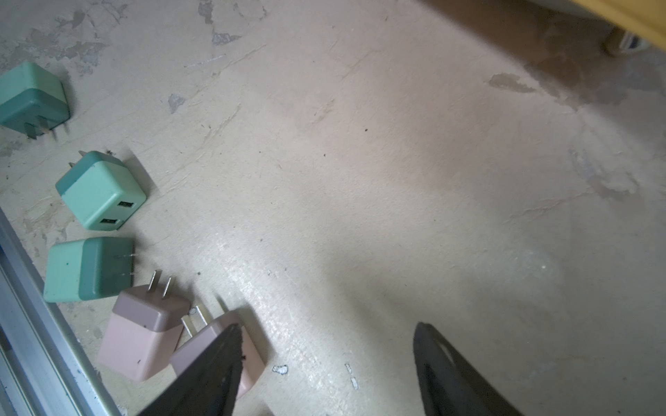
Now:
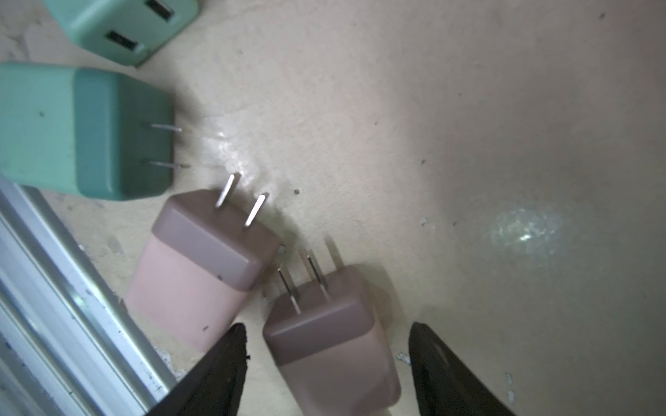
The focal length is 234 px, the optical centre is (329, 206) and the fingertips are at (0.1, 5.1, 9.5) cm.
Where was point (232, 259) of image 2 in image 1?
[152, 314]
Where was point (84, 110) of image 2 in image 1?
[85, 257]
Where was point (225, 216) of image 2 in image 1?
[155, 294]
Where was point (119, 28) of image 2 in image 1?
[107, 217]
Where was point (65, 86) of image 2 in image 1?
[79, 248]
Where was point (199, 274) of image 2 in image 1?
[136, 328]
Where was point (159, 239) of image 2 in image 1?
[115, 313]
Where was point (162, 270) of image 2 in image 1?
[116, 331]
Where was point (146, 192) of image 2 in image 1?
[114, 292]
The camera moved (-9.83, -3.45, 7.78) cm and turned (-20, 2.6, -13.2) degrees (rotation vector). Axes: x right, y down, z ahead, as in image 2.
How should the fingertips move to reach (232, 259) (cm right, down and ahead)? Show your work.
In image 1: (152, 314)
Lens distortion: small
Corrected for the turn = (152, 314) rotated by (20, -2.6, 13.2) degrees = (136, 187)
Parallax in x = 136 - 232 = -96 px
Pixels from centre = 136 - 329 = -193 px
Depth = (focal length × move right - pixels from centre × move ahead) / parallax = (234 × (-9.83) - (-193) × 7.78) / (-96) = (-2300.22 - (-1501.54)) / (-96) = -798.68 / (-96) = 8.3 cm
Right of the camera = (x - centre x) × depth / focal length = (232 - 329) × 8.3 / 234 = -3.4 cm
Down from the camera = (y - centre y) × depth / focal length = (259 - 206) × 8.3 / 234 = 1.9 cm
From the fingertips = (right, down, depth) - fingertips = (-3.4, 1.9, 8.3) - (0.1, 5.1, 9.5) = (-3.5, -3.2, -1.2) cm
Between the fingers? no
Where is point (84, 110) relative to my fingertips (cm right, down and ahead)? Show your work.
In image 1: (85, 257)
Lens distortion: small
Corrected for the turn = (85, 257) rotated by (20, -2.6, 13.2) degrees = (58, 112)
Parallax in x = 58 - 84 = -26 px
Pixels from centre = 58 - 329 = -271 px
Depth = (focal length × move right - pixels from centre × move ahead) / parallax = (234 × (-9.83) - (-271) × 7.78) / (-26) = (-2300.22 - (-2108.38)) / (-26) = -191.84 / (-26) = 7.4 cm
Right of the camera ≈ -7.8 cm
Down from the camera ≈ -2.8 cm
From the fingertips = (right, down, depth) - fingertips = (-7.8, -2.8, 7.4) - (0.1, 5.1, 9.5) = (-7.9, -7.9, -2.1) cm
Between the fingers? no
